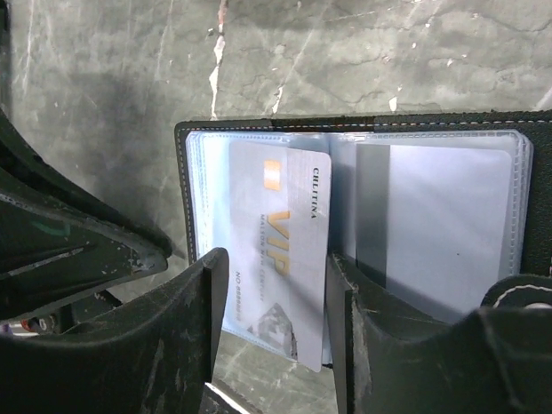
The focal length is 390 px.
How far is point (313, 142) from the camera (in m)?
0.143
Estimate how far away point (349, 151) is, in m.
0.135
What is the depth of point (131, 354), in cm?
6.1
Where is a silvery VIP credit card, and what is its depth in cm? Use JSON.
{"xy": [279, 177], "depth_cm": 14.7}
